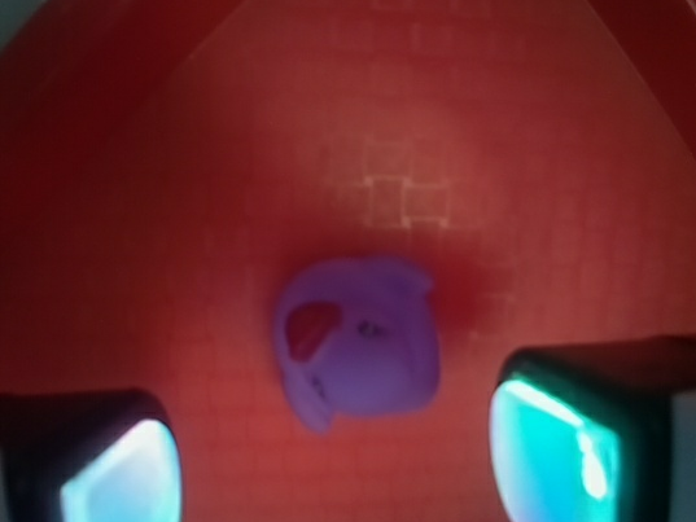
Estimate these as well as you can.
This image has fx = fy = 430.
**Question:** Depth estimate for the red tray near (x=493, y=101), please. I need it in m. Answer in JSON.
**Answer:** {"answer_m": 0.089}

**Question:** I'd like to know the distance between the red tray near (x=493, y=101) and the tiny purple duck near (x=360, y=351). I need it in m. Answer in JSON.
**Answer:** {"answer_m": 0.059}

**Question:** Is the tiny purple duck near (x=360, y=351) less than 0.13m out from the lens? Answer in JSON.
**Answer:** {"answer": true}

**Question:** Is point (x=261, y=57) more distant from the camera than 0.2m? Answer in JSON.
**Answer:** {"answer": false}

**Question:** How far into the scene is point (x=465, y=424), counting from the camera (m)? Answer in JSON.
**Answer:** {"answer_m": 0.100}

